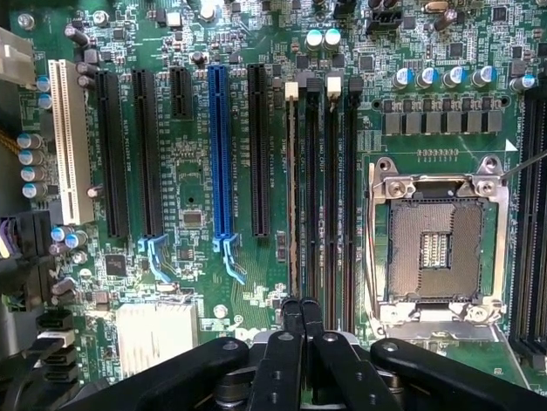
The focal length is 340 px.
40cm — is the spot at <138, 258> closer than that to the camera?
Yes.
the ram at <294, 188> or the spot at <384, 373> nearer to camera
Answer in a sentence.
Checking the ram at <294, 188> against the spot at <384, 373>, the one with less depth is the spot at <384, 373>.
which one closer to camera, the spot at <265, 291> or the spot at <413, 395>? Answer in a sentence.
Between the spot at <265, 291> and the spot at <413, 395>, the one that comes first in depth is the spot at <413, 395>.
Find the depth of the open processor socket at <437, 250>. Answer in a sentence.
Looking through the camera, the open processor socket at <437, 250> is about 18.9cm away.
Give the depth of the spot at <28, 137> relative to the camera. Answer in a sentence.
From the lens, the spot at <28, 137> is about 18.4cm away.
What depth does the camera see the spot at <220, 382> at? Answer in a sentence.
The image puts the spot at <220, 382> at a depth of 9.5cm.
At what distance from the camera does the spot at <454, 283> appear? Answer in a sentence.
The spot at <454, 283> is at a depth of 18.9cm.
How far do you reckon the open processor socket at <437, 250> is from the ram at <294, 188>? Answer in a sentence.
As the crow flies, the open processor socket at <437, 250> to the ram at <294, 188> is 8.6cm.
